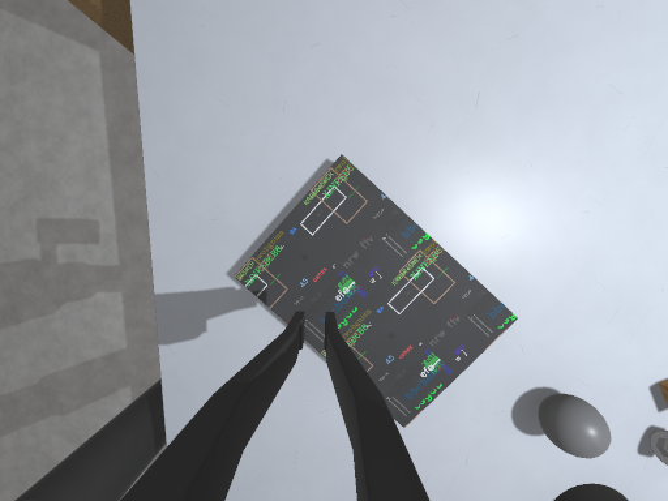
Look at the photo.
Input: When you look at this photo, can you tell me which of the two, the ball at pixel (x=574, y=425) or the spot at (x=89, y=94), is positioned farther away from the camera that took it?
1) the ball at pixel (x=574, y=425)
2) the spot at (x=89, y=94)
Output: 2) the spot at (x=89, y=94)
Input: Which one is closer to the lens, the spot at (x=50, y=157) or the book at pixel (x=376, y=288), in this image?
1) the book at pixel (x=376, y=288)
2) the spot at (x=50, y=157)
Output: 1) the book at pixel (x=376, y=288)
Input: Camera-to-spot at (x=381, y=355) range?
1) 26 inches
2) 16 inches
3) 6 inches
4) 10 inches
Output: 4) 10 inches
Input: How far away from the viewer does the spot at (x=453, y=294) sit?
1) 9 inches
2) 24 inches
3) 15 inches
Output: 1) 9 inches
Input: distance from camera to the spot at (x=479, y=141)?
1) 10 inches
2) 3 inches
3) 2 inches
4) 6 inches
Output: 1) 10 inches
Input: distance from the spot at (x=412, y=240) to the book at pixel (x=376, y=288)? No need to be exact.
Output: 2 inches
